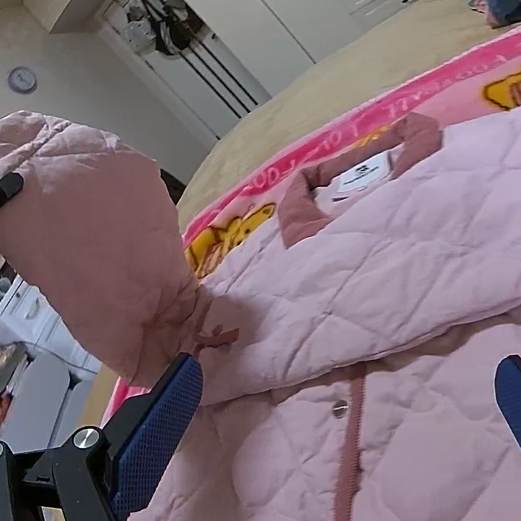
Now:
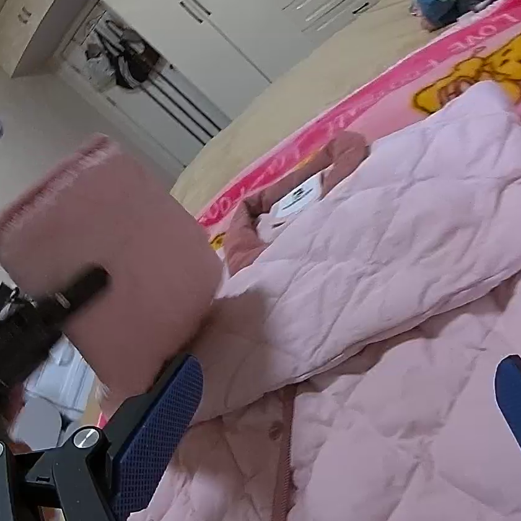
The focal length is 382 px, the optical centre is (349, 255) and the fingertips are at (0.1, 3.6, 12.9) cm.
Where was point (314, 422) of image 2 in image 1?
[389, 402]
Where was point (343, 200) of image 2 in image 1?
[426, 179]
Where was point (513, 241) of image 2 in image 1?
out of view
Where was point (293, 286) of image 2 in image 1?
[371, 260]
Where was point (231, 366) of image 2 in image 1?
[291, 339]
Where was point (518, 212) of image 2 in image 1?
out of view
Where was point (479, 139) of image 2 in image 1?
out of view
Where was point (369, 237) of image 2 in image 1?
[458, 218]
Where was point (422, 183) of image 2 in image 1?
[513, 171]
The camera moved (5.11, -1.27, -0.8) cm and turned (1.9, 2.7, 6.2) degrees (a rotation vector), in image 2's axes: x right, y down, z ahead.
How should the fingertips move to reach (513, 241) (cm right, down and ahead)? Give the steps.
In image 1: out of view, so can't triangulate
Depth ≈ 21.6 cm
Right of the camera ≈ 9.9 cm
Down from the camera ≈ -0.8 cm
From the fingertips = (right, down, depth) − fingertips = (9.9, -0.8, 21.6) − (0.1, 3.6, 12.9) = (9.8, -4.4, 8.7) cm
Between the fingers? no
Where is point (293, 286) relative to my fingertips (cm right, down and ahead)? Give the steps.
In image 1: (371, 260)
Lens distortion: small
Corrected for the turn = (371, 260) rotated by (-1.9, -2.7, -6.2) degrees = (354, 271)
Shift in x = 354 − 293 = 61 px
Pixels from centre = 354 − 349 = 5 px
Depth = (focal length × move right − pixels from centre × move ahead) / shift = (382 × 5.11 − 5 × (-0.8)) / 61 = (1952.02 − (-4)) / 61 = 1956.02 / 61 = 32.1 cm
Right of the camera = (x − centre x) × depth / focal length = (293 − 349) × 32.1 / 382 = -4.7 cm
Down from the camera = (y − centre y) × depth / focal length = (286 − 255) × 32.1 / 382 = 2.6 cm
From the fingertips = (right, down, depth) − fingertips = (-4.7, 2.6, 32.1) − (0.1, 3.6, 12.9) = (-4.8, -1.0, 19.2) cm
Between the fingers? no
